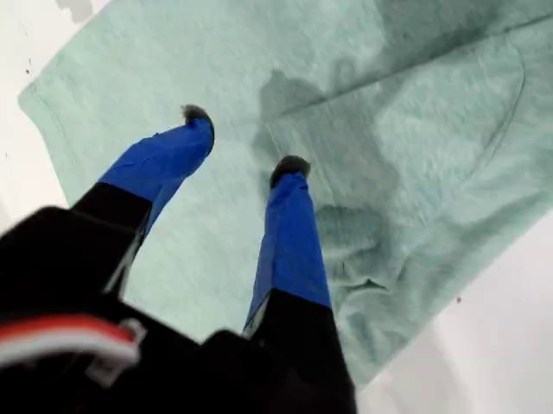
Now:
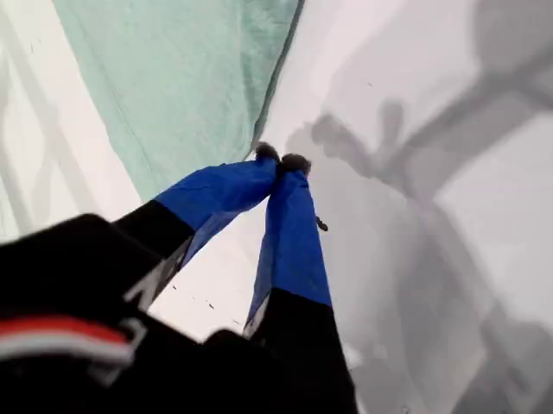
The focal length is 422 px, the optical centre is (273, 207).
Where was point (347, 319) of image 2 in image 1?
out of view
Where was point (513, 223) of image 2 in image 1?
out of view
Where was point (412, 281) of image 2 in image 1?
out of view
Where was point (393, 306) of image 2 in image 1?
out of view
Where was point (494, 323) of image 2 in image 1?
out of view
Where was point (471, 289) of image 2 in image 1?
out of view
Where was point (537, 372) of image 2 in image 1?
out of view
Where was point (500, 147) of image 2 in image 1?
out of view
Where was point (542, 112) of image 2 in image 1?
out of view
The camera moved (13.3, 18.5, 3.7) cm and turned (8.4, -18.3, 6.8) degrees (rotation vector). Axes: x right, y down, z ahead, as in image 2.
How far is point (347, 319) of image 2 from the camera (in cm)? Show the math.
Same point in image 1: out of view, so can't triangulate
Depth by eye ≈ 21.1 cm
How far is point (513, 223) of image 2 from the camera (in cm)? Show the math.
Same point in image 1: out of view, so can't triangulate
Depth by eye ≈ 15.5 cm
